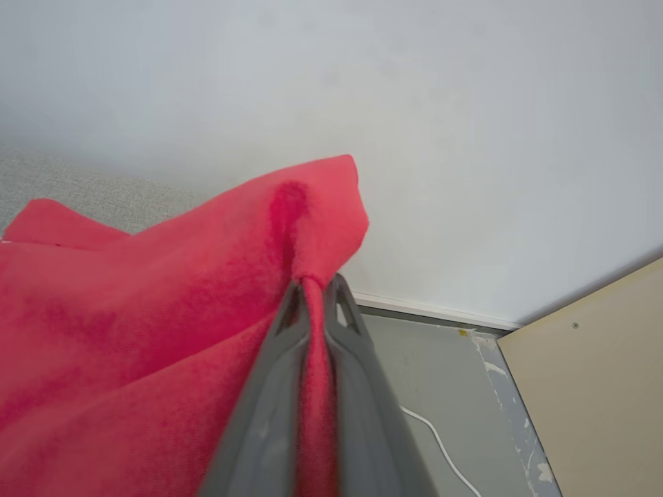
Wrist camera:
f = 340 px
closer to camera (the spot at [628, 177] vs the spot at [103, 162]): the spot at [103, 162]
Euclidean the spot at [623, 36]–the spot at [274, 149]: 37.1 cm
distance camera to the spot at [623, 36]: 34.0 cm
the spot at [77, 66] camera depth: 29.5 cm
depth of the spot at [489, 181]: 45.7 cm
